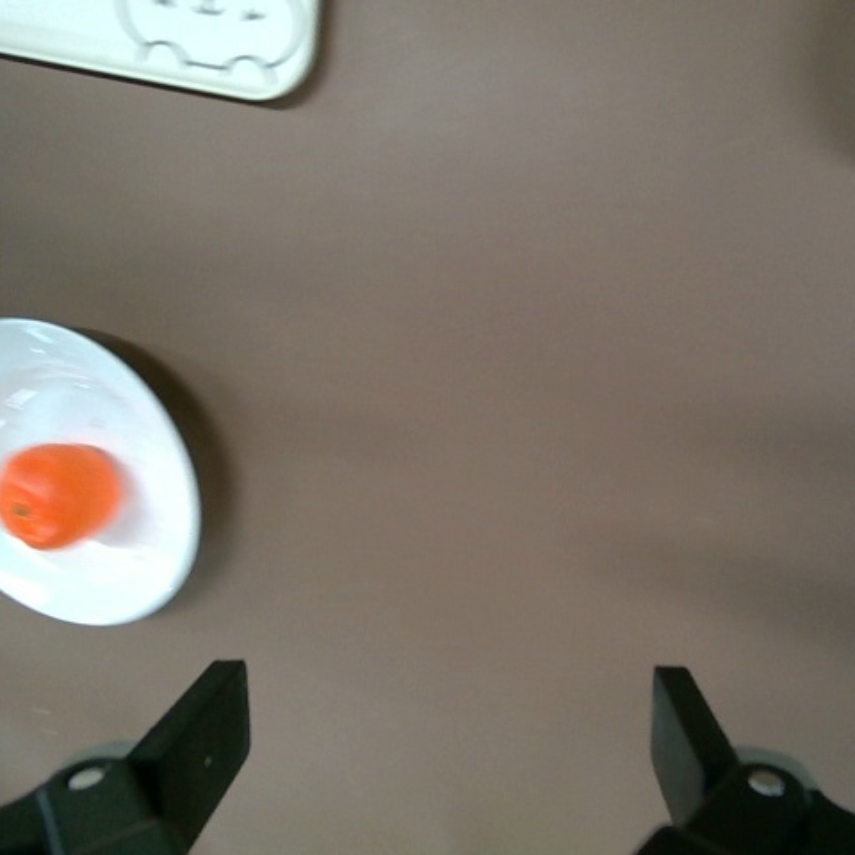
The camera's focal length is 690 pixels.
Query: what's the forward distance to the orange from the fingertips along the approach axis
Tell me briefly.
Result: Looks like 11.3 in.
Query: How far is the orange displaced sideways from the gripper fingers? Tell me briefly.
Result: For the orange: 10.9 in to the left.
